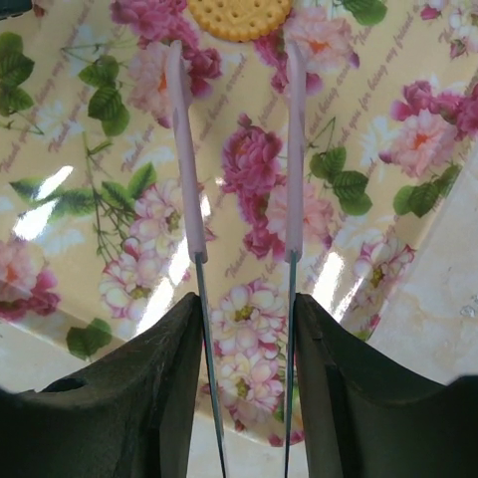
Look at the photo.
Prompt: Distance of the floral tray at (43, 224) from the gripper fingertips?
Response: 11.9 cm.

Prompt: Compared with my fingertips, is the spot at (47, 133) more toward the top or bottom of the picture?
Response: Top.

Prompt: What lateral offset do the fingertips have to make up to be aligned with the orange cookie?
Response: Left by 0.6 cm.

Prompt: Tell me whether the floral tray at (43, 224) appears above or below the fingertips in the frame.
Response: Above.

